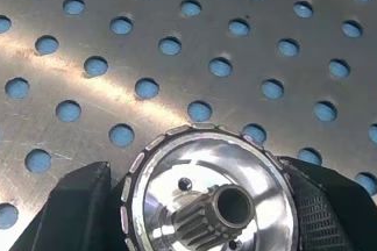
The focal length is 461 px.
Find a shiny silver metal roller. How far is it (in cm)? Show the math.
Pixel: (212, 237)
Endpoints: (120, 220), (301, 228)
Span in the image = sqrt((301 - 120)^2 + (228 - 220)^2) = 181 px
True span: about 3.5 cm
Distance = focal length * true span / span in the image = 461 * 3.5 / 181 = 8.9 cm
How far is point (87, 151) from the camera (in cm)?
11.9
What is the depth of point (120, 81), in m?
0.129
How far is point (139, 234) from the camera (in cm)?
8.6
